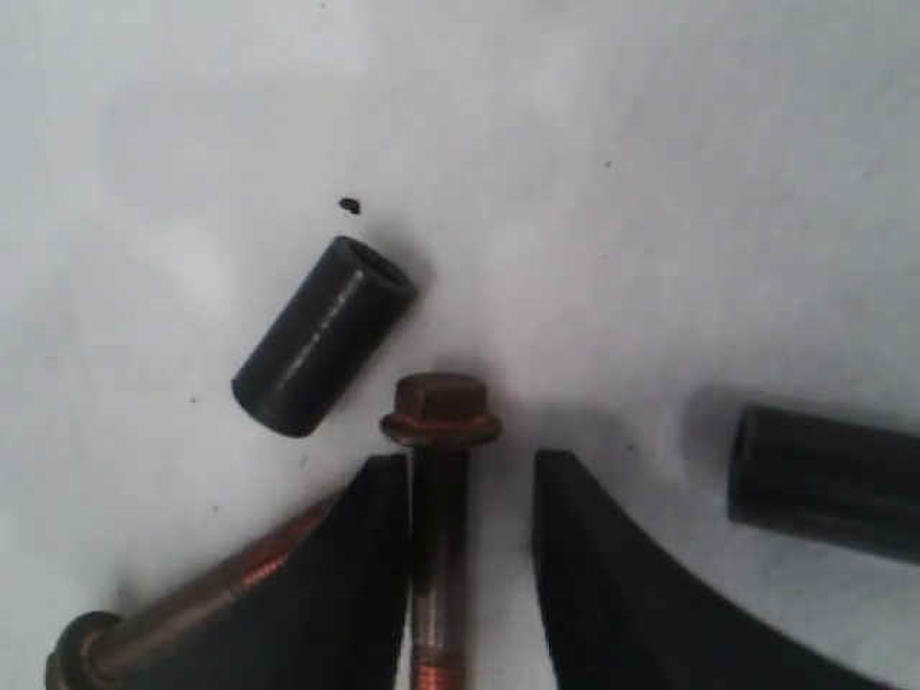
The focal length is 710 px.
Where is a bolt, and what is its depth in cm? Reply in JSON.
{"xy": [439, 482], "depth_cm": 11.4}
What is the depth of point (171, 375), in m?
0.139
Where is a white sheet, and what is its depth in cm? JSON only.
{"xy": [649, 171], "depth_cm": 11.4}
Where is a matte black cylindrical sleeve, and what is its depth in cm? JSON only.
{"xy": [324, 334], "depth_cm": 11.4}
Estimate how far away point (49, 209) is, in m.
0.145
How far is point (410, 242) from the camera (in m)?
0.125
